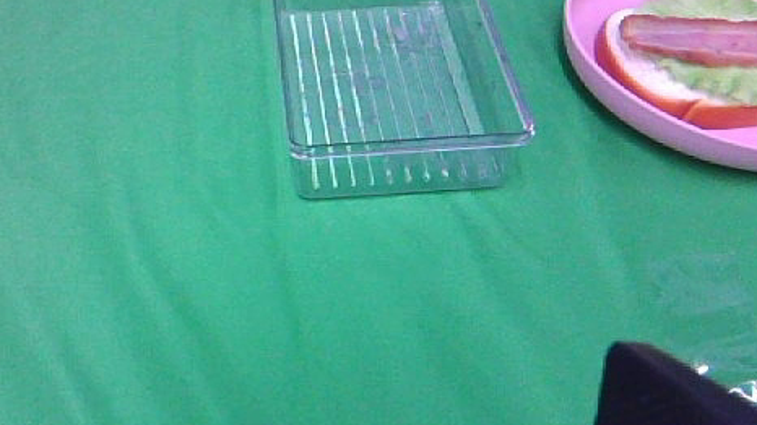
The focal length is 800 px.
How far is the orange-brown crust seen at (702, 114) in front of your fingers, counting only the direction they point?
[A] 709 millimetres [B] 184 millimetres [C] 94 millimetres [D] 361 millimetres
[D] 361 millimetres
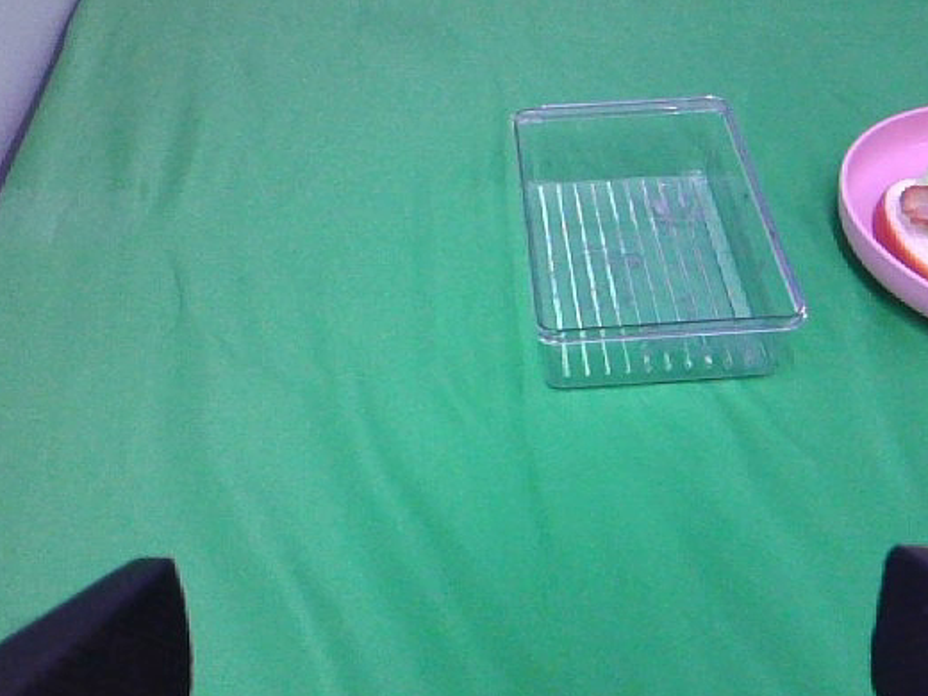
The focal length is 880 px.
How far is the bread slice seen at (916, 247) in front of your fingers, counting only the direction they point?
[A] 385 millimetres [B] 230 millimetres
[A] 385 millimetres
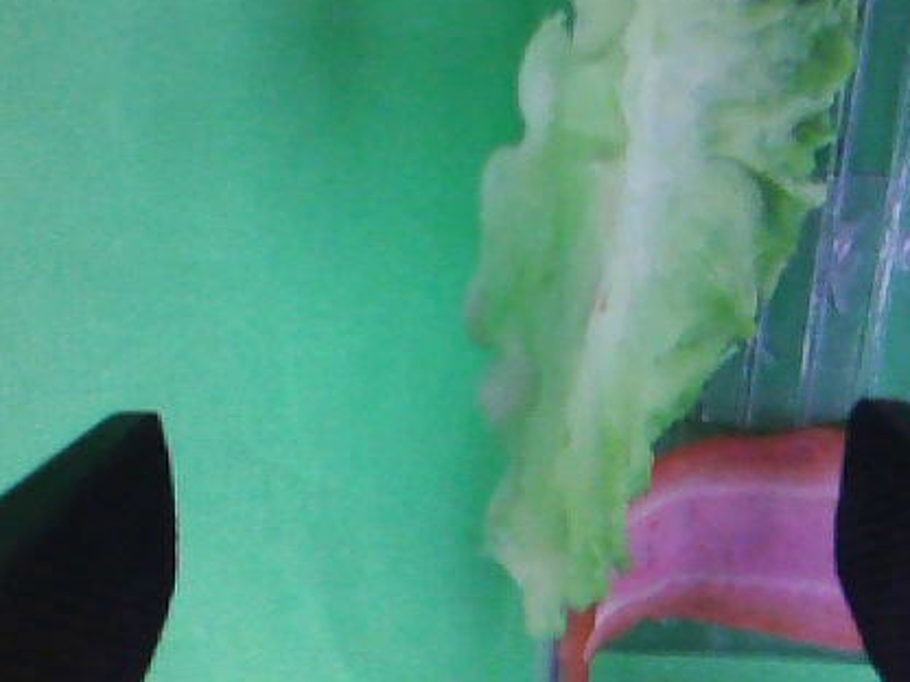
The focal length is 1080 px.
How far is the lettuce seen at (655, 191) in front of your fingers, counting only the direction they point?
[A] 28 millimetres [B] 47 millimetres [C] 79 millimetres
[C] 79 millimetres
